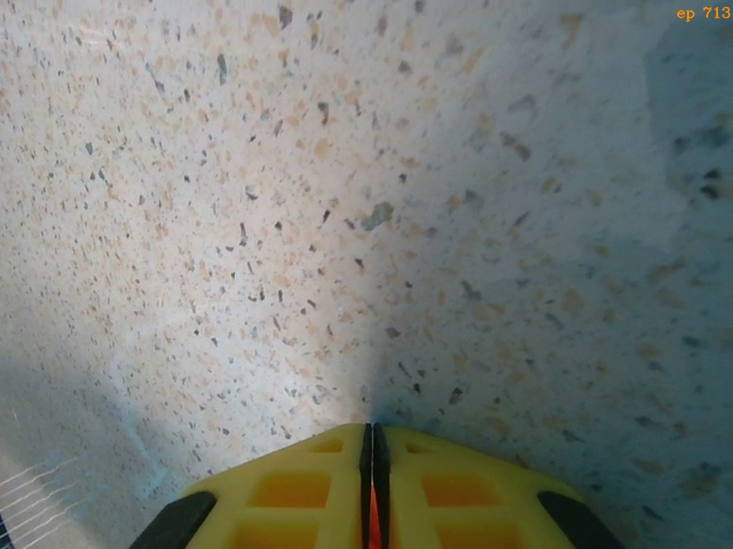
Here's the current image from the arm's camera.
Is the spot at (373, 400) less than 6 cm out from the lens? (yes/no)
No.

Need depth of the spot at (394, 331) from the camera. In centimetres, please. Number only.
8.2

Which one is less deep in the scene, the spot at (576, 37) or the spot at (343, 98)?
spot at (576, 37)

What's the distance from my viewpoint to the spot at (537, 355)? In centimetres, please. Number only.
6.7

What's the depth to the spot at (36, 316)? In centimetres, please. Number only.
22.4

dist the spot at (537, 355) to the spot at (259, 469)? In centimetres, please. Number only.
4.6

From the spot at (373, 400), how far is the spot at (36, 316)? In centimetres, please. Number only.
21.5

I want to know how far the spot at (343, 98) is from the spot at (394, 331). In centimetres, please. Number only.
4.1

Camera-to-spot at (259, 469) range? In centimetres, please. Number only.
6.9

